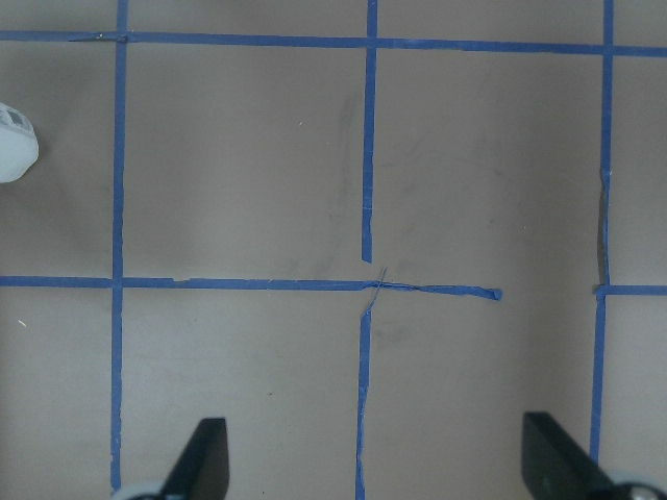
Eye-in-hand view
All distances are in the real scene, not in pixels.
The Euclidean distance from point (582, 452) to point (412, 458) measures 39.4 centimeters.
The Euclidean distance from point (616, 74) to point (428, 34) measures 19.2 centimeters.
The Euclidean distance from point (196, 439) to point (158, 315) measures 36.6 centimeters.
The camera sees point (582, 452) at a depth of 12.0 centimeters.
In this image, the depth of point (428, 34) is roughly 47.5 centimeters.
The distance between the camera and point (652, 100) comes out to 48.2 centimeters.
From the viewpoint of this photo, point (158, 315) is 47.1 centimeters away.
